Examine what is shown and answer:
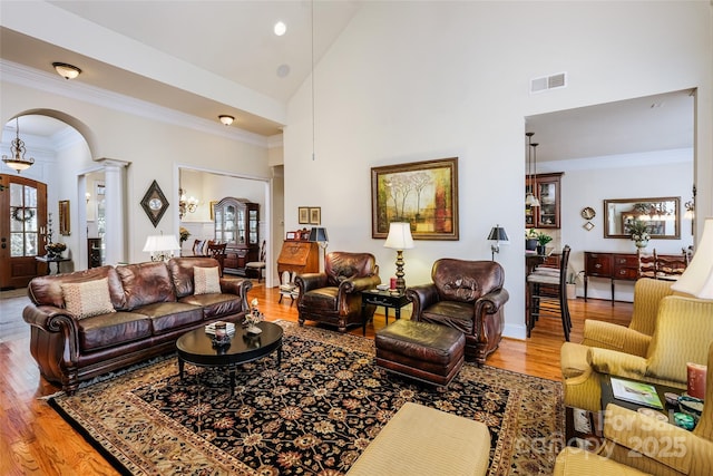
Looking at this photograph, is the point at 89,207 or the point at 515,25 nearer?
the point at 515,25

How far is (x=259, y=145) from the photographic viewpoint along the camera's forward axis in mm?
7316

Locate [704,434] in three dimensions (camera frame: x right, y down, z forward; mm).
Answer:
(1363, 768, 1276)

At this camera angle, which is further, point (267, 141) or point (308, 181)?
point (267, 141)

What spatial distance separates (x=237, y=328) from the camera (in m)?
3.35

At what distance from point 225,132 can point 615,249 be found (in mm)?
8178

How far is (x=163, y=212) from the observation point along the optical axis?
5.60m

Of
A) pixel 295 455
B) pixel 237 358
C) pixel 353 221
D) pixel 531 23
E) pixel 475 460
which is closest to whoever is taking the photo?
pixel 475 460

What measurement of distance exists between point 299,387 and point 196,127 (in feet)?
17.4

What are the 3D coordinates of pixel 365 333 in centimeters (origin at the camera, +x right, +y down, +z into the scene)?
(13, 128, 436)

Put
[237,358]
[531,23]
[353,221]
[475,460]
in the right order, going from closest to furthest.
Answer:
[475,460], [237,358], [531,23], [353,221]

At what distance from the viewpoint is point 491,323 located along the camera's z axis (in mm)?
3461

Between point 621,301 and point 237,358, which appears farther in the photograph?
point 621,301

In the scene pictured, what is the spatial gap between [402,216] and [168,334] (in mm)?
3472

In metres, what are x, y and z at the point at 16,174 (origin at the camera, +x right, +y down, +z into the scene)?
(-7.91, -1.48, 7.57)

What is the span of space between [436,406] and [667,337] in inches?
61.6

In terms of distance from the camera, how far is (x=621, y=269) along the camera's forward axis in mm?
6230

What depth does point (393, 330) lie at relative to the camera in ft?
10.0

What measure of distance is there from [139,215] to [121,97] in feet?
6.00

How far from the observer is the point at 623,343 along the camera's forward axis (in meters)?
2.47

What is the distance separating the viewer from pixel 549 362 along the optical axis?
344 centimetres

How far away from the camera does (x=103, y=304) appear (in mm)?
3375

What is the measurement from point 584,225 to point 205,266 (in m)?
7.26
